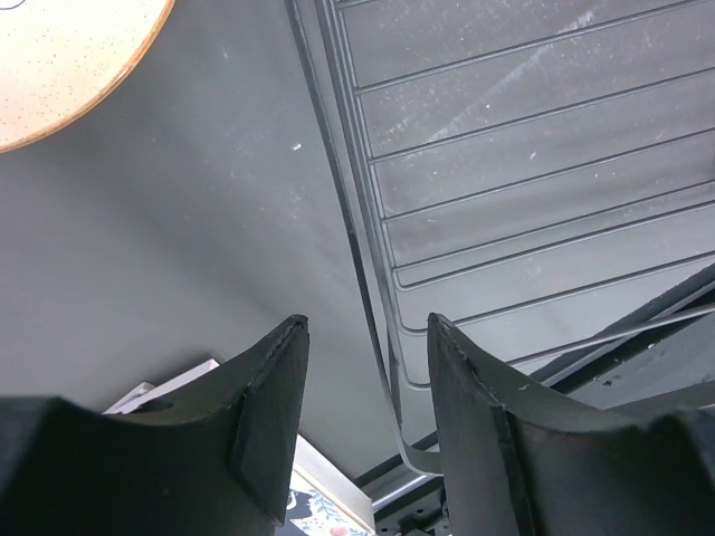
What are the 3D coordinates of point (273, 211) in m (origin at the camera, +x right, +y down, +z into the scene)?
(-0.047, -0.030, 0.226)

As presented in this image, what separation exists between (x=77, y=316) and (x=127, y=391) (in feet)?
0.208

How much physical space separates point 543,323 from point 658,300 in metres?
0.080

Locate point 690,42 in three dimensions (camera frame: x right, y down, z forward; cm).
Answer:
(15.2, -10.5, 20.1)

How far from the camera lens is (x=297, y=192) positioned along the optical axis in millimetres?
222

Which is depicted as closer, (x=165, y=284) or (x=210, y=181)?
(x=210, y=181)

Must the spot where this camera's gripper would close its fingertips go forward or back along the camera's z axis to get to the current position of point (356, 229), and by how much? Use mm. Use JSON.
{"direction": "forward", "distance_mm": 87}

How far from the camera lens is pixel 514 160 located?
0.223 m

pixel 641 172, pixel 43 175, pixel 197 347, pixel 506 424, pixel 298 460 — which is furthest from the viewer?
pixel 298 460

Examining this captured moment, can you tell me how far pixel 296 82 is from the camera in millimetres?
194

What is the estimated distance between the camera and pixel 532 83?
20.4 cm

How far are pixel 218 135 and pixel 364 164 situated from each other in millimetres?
71

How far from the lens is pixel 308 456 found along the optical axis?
1.012 ft

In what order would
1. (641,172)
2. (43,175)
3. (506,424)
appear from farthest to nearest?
1. (641,172)
2. (43,175)
3. (506,424)

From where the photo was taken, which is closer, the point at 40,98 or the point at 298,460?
the point at 40,98

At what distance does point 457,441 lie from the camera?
0.320 feet

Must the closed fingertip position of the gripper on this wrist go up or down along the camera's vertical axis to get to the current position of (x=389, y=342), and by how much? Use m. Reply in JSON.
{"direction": "down", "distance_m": 0.028}

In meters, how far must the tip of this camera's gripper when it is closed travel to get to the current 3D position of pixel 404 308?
0.122

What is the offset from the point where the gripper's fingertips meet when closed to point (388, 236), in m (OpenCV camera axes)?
(0.013, -0.037, 0.091)

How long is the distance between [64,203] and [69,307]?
0.215 ft

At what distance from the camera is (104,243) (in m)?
0.226

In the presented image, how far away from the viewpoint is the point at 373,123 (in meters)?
0.207

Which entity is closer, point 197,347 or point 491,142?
point 491,142

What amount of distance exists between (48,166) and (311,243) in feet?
0.425

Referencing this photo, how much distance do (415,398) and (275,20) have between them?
24.7cm

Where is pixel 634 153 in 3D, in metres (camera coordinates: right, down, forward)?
(0.143, -0.061, 0.228)

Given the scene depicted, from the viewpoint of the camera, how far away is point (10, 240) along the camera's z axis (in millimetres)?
221
